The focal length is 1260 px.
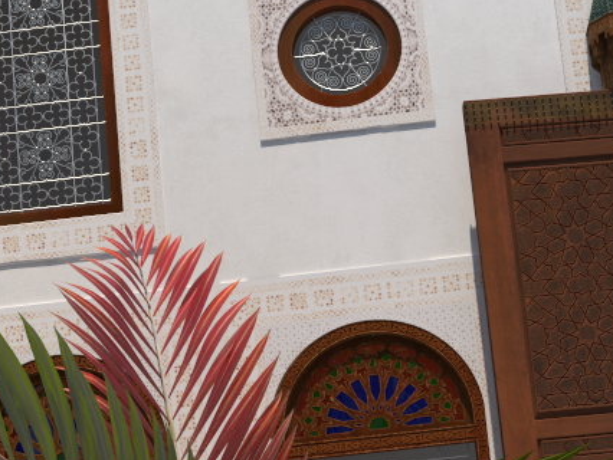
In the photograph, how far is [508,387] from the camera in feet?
11.9

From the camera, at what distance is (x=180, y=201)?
4047 millimetres

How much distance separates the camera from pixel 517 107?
3922 millimetres

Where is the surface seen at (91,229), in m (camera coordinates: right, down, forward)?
(-0.67, 0.01, 4.04)

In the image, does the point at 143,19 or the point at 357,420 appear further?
the point at 143,19

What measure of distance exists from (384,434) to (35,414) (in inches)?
59.0

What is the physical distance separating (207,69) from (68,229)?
67 cm

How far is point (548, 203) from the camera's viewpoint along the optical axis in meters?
3.82

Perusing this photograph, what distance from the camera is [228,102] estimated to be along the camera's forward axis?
4143mm

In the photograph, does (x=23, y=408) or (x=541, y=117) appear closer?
(x=23, y=408)

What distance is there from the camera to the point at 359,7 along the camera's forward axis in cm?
420

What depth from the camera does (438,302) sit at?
151 inches

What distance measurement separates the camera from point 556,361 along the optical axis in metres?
3.65

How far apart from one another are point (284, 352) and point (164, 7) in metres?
1.21

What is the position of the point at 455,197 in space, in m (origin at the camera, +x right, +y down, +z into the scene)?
(0.46, -0.10, 3.96)

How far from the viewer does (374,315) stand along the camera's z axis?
385 cm

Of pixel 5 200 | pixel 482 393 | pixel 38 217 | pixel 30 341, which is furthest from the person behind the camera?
pixel 5 200

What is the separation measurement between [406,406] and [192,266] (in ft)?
2.88

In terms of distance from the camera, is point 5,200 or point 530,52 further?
point 5,200

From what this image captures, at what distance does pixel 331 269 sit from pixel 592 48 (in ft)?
3.44

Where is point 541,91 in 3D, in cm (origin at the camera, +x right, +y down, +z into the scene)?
(73, -42, 405)

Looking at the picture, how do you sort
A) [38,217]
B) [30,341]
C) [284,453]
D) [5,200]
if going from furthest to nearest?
1. [5,200]
2. [38,217]
3. [284,453]
4. [30,341]

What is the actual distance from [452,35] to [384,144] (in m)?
0.42
